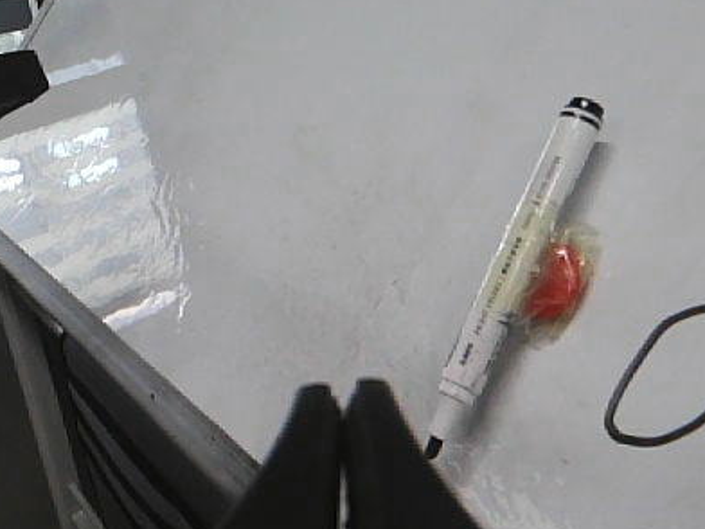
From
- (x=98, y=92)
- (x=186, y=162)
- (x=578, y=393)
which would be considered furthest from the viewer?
(x=98, y=92)

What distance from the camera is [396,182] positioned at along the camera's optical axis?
1.334 feet

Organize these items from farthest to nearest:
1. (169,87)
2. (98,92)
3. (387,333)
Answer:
(98,92) → (169,87) → (387,333)

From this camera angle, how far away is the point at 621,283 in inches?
11.97

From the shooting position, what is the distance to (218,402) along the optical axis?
0.430m

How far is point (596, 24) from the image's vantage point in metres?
0.358

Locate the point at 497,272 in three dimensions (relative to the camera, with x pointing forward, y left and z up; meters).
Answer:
(0.312, -0.051, -0.003)

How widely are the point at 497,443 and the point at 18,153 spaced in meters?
0.600

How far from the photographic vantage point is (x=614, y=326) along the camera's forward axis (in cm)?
29.9

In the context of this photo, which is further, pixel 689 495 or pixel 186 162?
pixel 186 162

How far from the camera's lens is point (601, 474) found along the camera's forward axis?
28.2 cm

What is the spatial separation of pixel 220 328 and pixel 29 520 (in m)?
0.838

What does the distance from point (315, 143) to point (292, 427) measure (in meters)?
0.377

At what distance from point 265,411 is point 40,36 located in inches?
24.64

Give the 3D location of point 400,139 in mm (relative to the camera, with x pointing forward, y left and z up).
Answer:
(417, -23, 60)

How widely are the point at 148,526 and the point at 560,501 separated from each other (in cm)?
48.9

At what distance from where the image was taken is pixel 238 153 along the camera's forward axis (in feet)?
1.700

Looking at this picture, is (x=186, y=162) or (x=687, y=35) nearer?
(x=687, y=35)

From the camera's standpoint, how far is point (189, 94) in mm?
595

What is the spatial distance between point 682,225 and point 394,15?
22.2 centimetres

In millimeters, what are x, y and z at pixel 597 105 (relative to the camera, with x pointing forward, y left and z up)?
(319, -89, 58)

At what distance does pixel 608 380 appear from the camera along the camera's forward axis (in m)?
0.293

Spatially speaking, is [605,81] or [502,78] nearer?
[605,81]
